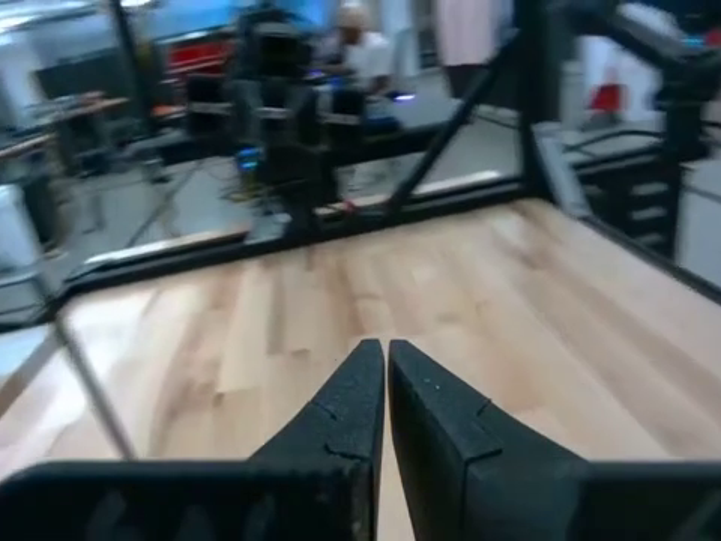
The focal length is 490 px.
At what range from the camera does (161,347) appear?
537 millimetres

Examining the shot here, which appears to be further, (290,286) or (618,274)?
(290,286)

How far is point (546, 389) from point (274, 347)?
26.1 centimetres

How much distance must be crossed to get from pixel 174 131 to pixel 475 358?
98.3cm

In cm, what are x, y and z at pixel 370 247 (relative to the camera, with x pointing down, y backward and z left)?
(-3.3, -69.2, -1.3)

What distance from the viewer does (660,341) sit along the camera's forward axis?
1.331 ft

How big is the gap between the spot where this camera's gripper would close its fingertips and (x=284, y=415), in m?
0.32

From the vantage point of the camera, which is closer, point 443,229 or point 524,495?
point 524,495

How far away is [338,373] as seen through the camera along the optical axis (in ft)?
0.28

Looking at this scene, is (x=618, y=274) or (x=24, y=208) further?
(x=24, y=208)

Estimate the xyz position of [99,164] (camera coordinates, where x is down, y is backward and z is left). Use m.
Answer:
(-1.046, -4.695, 2.577)

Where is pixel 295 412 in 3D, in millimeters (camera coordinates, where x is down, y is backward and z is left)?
(118, -402, 55)

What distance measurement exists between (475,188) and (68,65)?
15.775 feet

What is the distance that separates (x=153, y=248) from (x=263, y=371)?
1.610 feet

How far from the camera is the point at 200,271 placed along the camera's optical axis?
2.378 ft

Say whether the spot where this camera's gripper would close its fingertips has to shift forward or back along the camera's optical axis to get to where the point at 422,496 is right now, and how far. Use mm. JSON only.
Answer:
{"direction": "back", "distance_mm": 34}

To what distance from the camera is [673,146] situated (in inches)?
29.84

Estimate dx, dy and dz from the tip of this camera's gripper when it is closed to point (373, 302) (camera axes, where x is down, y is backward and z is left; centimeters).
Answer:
(1.6, -43.9, -0.8)

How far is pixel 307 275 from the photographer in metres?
0.64

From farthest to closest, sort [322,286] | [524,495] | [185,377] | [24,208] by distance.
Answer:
[24,208] > [322,286] > [185,377] > [524,495]

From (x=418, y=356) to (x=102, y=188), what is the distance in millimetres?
5375

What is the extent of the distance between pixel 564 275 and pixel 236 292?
0.40 metres

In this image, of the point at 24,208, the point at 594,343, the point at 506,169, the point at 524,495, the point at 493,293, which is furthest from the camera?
the point at 24,208

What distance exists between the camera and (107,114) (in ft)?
15.00

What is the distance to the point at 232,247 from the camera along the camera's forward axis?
29.32 inches

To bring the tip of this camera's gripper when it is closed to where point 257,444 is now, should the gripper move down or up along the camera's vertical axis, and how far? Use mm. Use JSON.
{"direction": "down", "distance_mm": 116}

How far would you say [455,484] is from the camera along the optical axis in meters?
0.06
